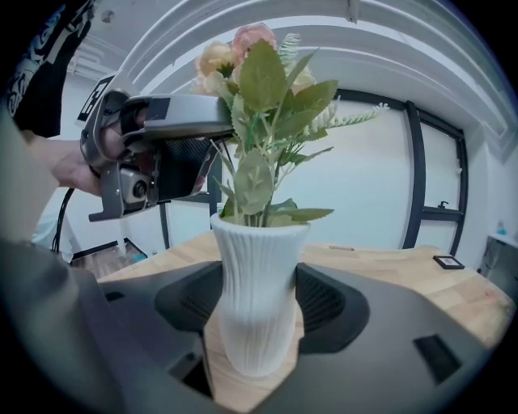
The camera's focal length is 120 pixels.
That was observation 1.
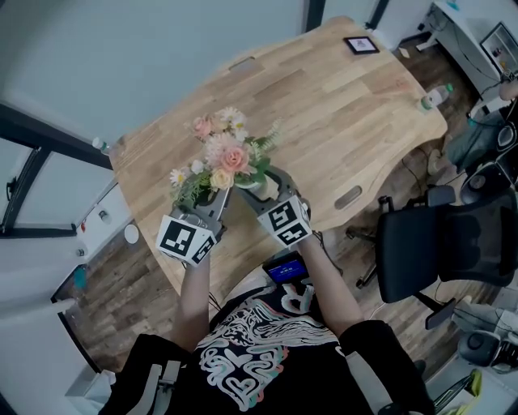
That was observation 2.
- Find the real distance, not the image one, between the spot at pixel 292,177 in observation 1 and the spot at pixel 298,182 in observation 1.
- ~51 mm
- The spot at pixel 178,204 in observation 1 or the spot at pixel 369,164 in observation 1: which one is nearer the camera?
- the spot at pixel 369,164 in observation 1
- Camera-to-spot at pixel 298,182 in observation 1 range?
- ~855 mm
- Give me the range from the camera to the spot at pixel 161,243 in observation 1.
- ~1368 mm
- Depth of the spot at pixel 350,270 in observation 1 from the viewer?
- ~332 mm
